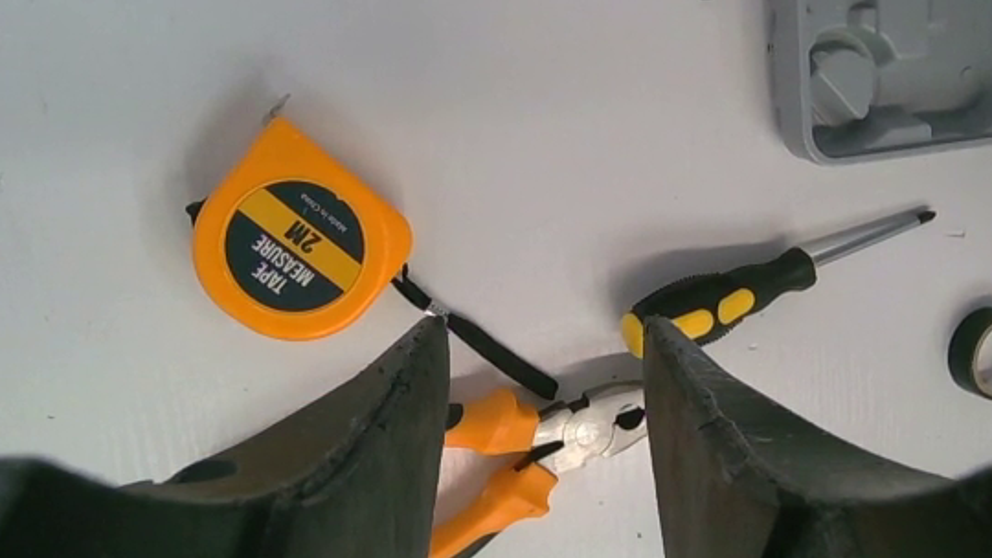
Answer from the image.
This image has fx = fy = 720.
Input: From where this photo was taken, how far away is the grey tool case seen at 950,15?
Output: 29.1 centimeters
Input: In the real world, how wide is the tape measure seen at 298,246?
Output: 5.6 centimeters
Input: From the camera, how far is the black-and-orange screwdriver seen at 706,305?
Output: 26.1 centimeters
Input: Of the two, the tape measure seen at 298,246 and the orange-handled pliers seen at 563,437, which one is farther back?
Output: the orange-handled pliers
